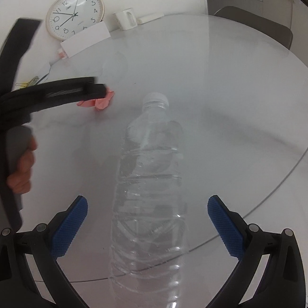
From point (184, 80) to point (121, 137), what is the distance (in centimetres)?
14.3

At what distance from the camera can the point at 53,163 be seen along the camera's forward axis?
0.647 ft

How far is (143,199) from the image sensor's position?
0.495 feet

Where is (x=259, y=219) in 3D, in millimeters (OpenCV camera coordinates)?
(115, 69, 116)

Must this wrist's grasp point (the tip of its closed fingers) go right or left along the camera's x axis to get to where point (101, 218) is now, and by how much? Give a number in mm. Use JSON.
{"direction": "left", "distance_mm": 56}

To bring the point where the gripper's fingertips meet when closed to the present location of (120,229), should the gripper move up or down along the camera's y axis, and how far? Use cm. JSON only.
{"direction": "down", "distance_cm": 4.4}

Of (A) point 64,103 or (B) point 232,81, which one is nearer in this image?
(A) point 64,103

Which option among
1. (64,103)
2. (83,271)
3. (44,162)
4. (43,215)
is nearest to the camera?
(64,103)

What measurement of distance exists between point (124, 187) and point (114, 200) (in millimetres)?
20

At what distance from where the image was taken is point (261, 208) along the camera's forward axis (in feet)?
0.40

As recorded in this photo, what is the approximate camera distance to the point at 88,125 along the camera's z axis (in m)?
0.22

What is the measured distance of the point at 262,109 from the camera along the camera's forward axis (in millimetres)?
170

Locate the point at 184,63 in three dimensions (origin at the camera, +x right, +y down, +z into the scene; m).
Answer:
(0.062, -0.179, 0.244)

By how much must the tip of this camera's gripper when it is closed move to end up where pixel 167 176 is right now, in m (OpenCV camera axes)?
(0.019, -0.014, 0.029)

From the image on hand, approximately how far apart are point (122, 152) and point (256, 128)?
0.18 metres

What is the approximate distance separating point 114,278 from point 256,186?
0.629 ft

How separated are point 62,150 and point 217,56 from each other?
1.187ft

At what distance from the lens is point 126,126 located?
19.8cm

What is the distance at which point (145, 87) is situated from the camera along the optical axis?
0.23 metres

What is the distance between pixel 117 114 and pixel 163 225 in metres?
0.17

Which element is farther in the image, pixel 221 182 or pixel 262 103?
pixel 262 103

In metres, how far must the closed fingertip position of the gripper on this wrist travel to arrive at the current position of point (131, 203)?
0.03

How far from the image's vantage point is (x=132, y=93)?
22.7 centimetres

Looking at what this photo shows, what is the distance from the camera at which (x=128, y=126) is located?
19.7 cm

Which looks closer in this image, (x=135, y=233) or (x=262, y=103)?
(x=135, y=233)

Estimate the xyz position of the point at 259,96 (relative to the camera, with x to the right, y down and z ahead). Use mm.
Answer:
(178, -96, 182)

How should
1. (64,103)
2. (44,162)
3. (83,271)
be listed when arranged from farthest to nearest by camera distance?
(44,162) → (83,271) → (64,103)
